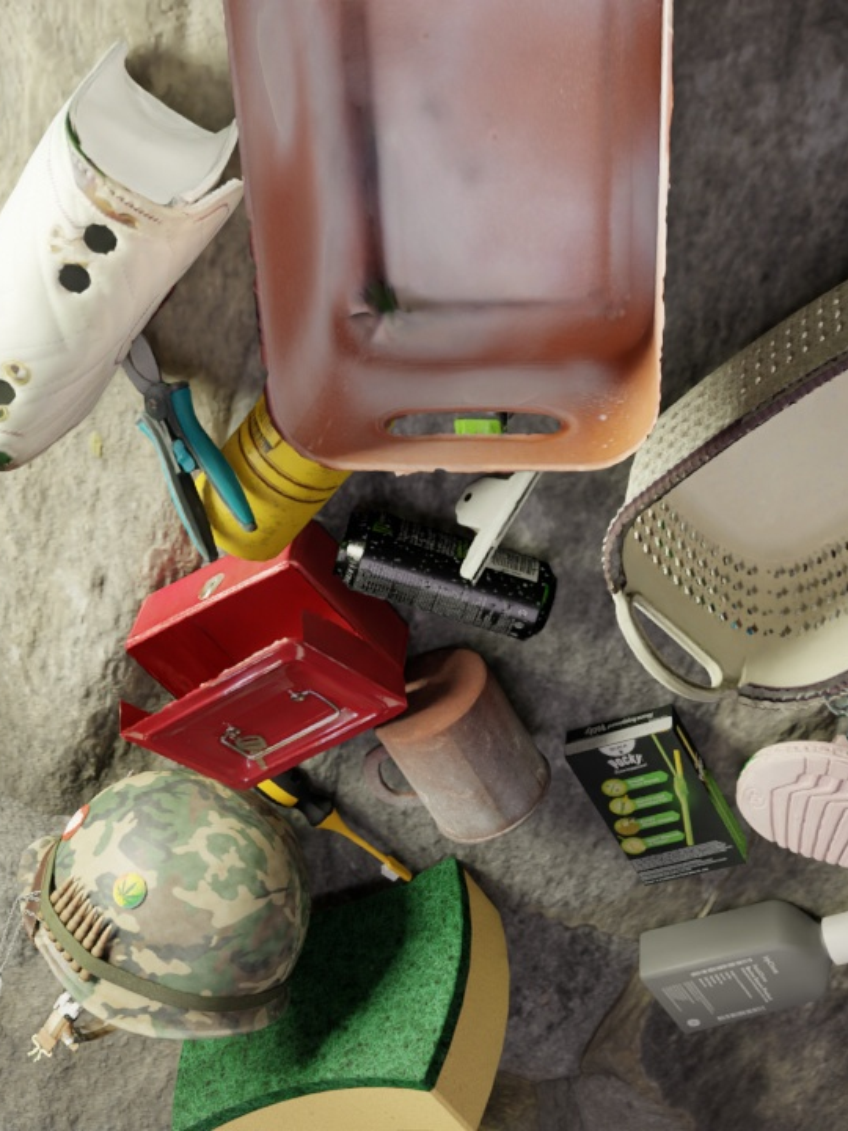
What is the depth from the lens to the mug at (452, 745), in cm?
98.6
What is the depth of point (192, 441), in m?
0.831
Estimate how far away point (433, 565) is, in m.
0.884
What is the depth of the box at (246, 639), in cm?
95.7
